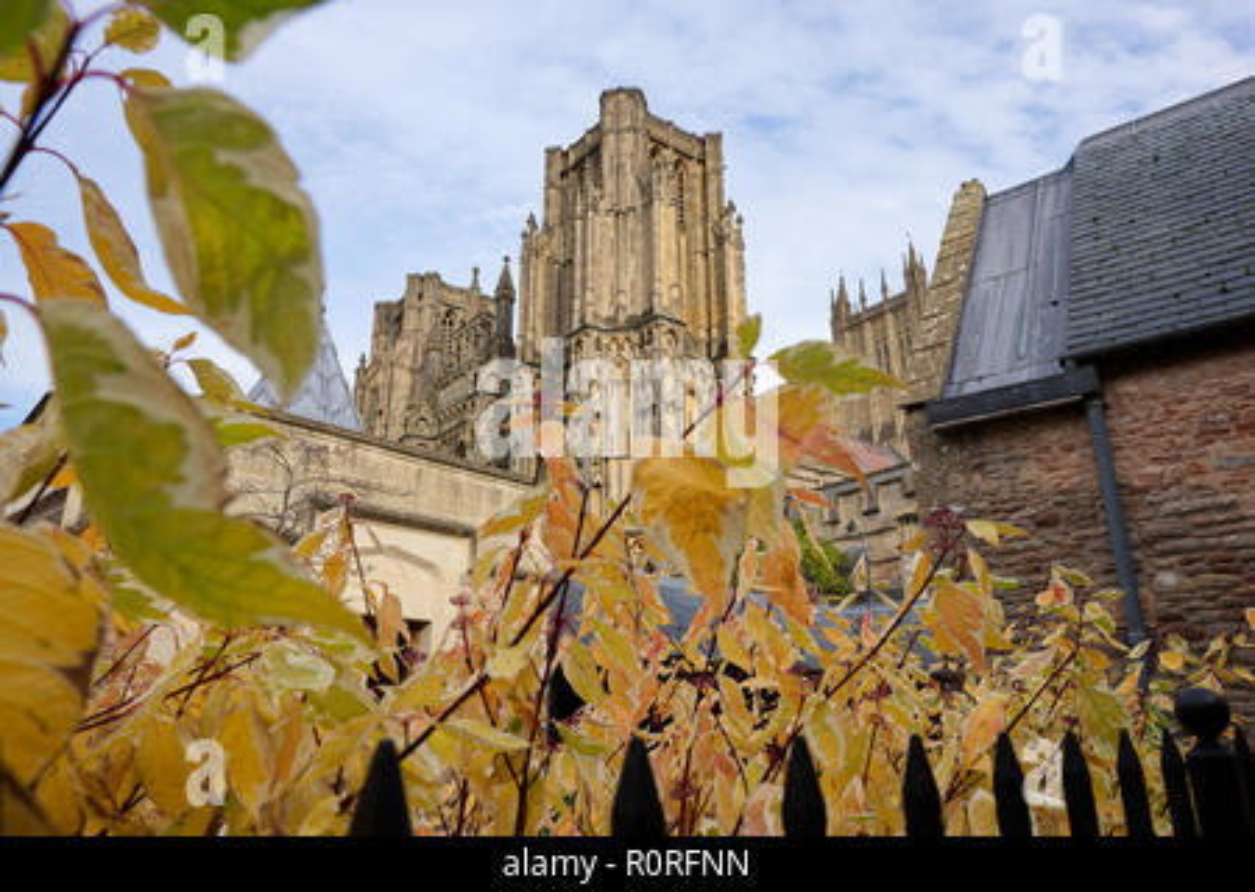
how far away is the green leaf at (x=168, y=483) from the camera in this shot
I need it in centimeters. Digits only. 15.1
